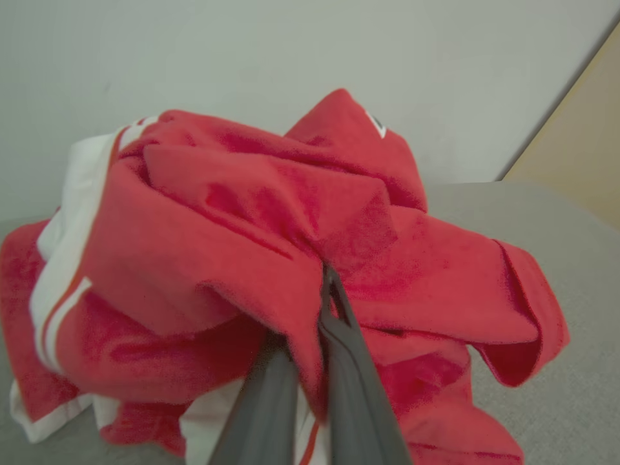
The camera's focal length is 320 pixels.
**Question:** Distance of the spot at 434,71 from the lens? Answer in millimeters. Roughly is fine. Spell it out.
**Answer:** Five hundred ninety-three millimetres.

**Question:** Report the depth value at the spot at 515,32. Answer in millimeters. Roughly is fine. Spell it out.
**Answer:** Six hundred seventeen millimetres.

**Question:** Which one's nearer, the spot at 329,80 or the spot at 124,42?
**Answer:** The spot at 124,42.

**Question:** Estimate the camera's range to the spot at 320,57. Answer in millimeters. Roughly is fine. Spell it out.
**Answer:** Four hundred seventy-eight millimetres.

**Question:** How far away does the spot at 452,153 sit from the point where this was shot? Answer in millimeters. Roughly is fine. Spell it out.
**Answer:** Seven hundred ninety-five millimetres.

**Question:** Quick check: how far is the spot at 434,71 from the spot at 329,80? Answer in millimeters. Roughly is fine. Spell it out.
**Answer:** Two hundred twenty-four millimetres.

